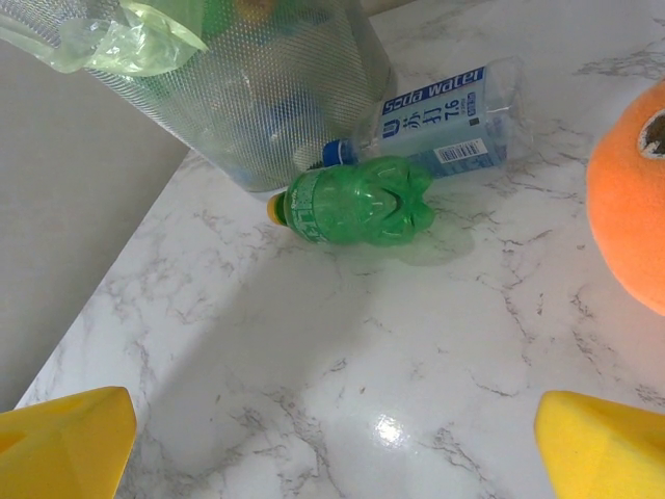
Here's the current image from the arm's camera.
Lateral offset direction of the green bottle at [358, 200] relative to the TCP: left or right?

Right

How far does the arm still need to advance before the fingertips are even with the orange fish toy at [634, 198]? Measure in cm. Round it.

7 cm

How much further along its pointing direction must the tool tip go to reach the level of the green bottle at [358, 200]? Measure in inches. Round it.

7 in

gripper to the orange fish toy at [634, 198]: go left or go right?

Right

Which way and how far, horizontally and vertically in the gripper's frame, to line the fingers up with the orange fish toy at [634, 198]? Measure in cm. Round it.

Right by 11 cm, up by 3 cm

